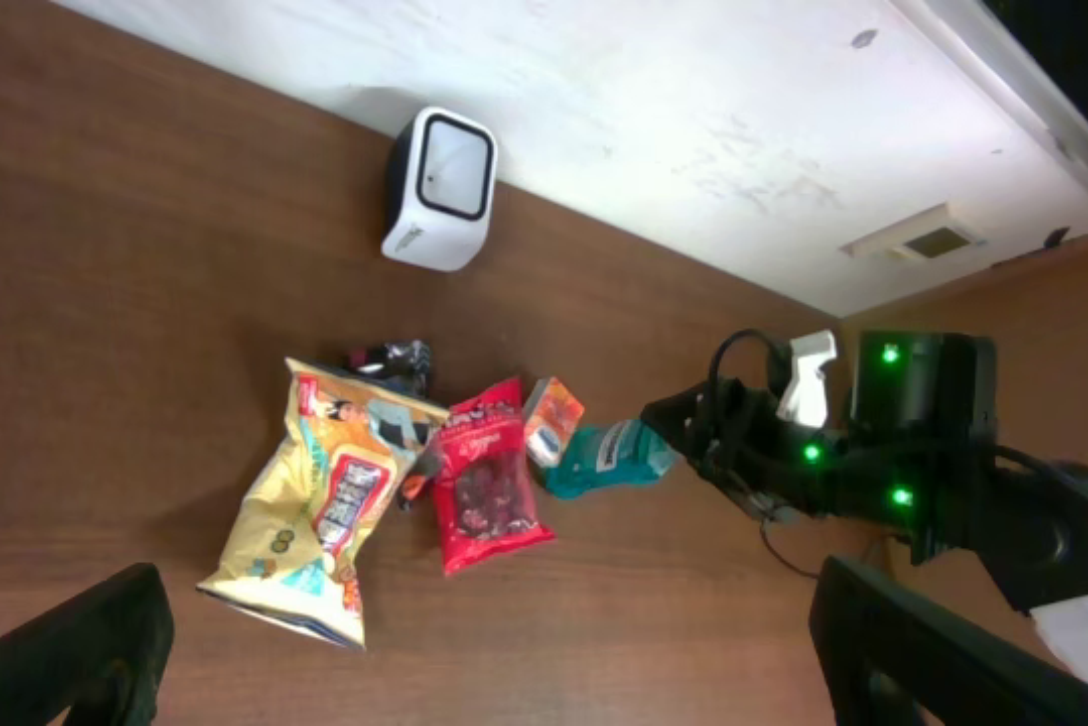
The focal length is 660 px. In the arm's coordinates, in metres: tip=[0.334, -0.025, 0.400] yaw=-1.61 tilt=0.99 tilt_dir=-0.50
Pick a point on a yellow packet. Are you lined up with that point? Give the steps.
Yellow packet: pixel (317, 501)
Spot straight below the gripper: (123, 618)
Gap right in the picture ≈ 0.106 m
Gap up in the picture ≈ 0.082 m
Picture right, in the arm's axes = (cos(yaw), sin(yaw)) = (cos(-1.61), sin(-1.61)) = (-0.039, -0.999)
Picture up, in the arm's axes = (-sin(yaw), cos(yaw)) = (0.999, -0.039)
Move = gap right × picture right + gap up × picture up = 0.106 × (-0.039, -0.999) + 0.082 × (0.999, -0.039) = (0.078, -0.109) m
New position = tip + move = (0.334, -0.025) + (0.078, -0.109) = (0.412, -0.134) m
Distance to move = √(0.078² + (-0.109)²) = 0.134 m
Lined up (within 0.02 m)? 0.134 ≥ 0.02, so no
